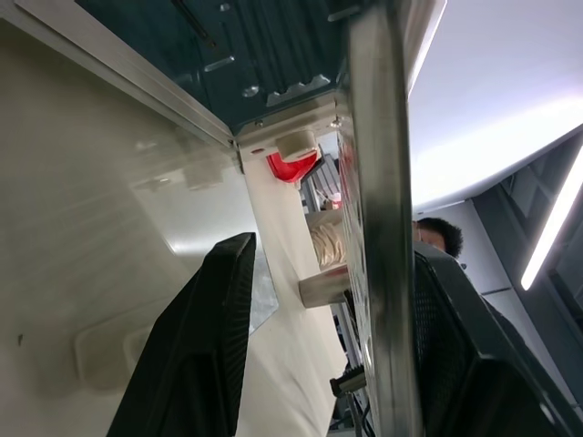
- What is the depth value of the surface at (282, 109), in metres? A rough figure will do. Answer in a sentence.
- The z-distance from the camera to the surface at (282, 109) is 0.31 metres.
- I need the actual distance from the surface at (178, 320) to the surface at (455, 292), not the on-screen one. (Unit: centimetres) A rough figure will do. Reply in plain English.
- Straight-line distance, the surface at (178, 320) to the surface at (455, 292): 5 centimetres.
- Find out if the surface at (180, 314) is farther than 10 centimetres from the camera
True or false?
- false
